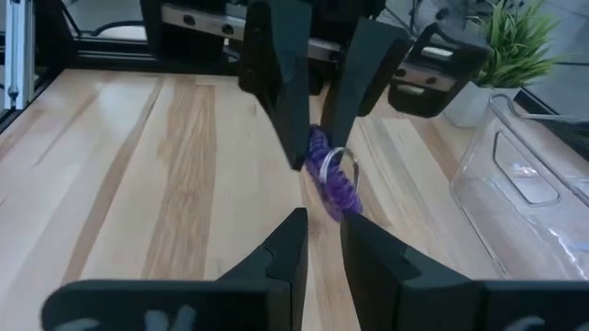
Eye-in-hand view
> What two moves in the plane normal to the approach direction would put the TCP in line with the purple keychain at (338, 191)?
right: 0.5 cm, up: 0.9 cm
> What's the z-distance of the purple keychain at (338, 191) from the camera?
11.0 cm
